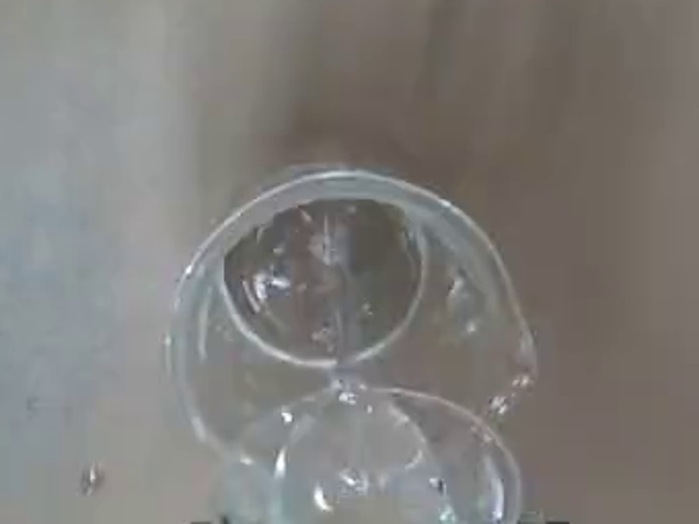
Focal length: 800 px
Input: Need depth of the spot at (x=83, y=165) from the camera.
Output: Approximately 0.257m.
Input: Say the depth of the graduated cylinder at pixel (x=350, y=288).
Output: Its depth is about 0.270m.
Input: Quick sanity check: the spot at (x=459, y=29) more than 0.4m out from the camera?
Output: No
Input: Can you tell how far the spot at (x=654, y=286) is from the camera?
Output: Maybe 0.283m.
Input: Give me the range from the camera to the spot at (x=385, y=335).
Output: The spot at (x=385, y=335) sits about 0.275m away.
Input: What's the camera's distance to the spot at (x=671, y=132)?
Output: About 0.272m from the camera.
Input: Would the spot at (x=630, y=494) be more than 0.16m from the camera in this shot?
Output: Yes
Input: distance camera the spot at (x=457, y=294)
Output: Approximately 0.275m.
